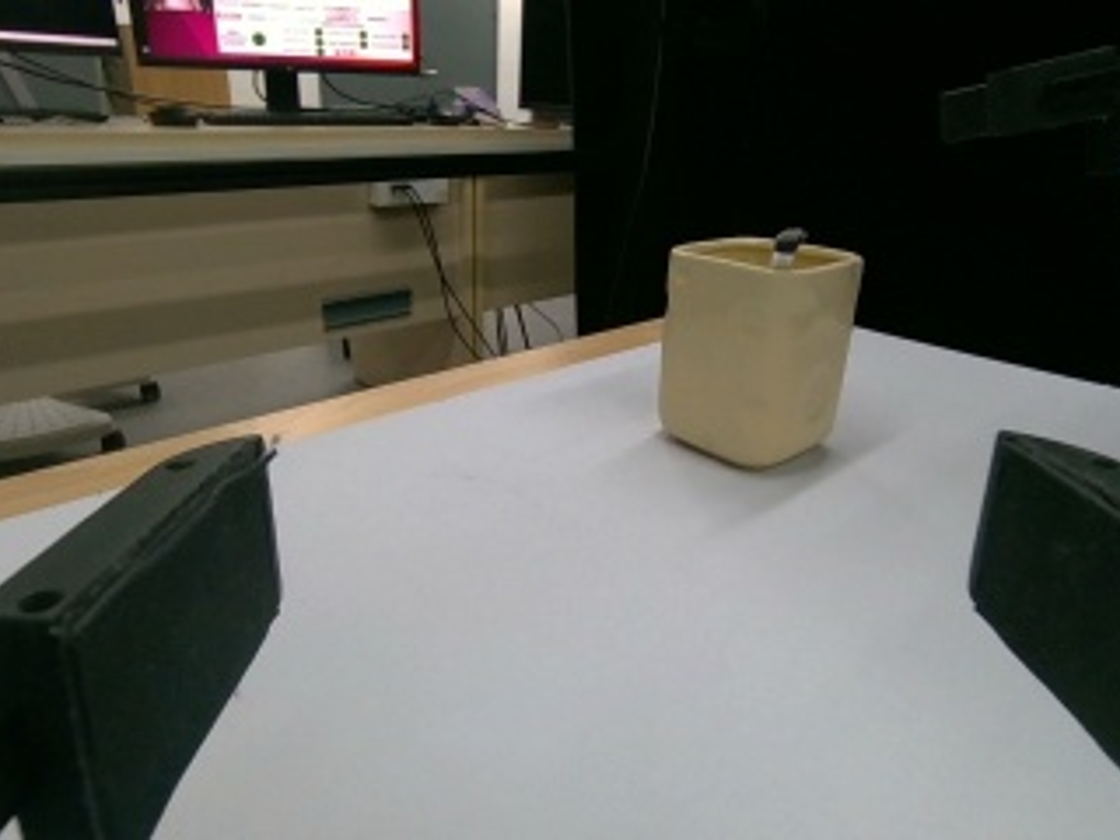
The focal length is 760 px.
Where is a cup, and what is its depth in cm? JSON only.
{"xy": [757, 348], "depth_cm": 37.6}
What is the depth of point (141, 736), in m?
0.06
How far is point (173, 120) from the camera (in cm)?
135.7
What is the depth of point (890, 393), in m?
0.52
